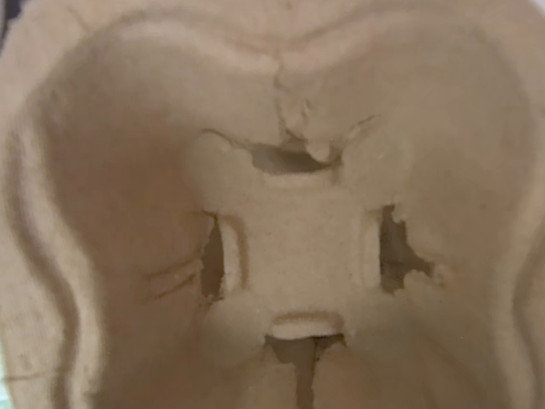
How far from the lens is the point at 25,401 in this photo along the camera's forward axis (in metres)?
0.078

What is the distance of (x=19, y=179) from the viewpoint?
7.6 centimetres

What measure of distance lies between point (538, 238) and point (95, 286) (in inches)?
3.19

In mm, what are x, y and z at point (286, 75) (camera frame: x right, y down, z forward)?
(3, -19, 74)

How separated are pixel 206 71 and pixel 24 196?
35 millimetres

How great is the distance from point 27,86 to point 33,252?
2.5 cm

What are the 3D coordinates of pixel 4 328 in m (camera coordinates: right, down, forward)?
(-0.046, 0.021, 0.078)

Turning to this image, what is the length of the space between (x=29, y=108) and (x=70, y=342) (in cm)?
3.7

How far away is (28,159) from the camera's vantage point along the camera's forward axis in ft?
0.248

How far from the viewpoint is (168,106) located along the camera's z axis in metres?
0.088

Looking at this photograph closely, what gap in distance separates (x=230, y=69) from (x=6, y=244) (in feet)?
0.149

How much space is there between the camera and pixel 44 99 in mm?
75

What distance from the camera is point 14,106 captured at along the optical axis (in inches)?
2.91

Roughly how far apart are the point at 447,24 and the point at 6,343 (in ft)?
0.293

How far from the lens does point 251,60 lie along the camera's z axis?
0.242ft

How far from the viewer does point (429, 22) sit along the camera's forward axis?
0.072 m

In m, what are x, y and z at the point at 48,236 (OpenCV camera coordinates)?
(-0.038, 0.006, 0.078)

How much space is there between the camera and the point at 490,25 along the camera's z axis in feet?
0.233
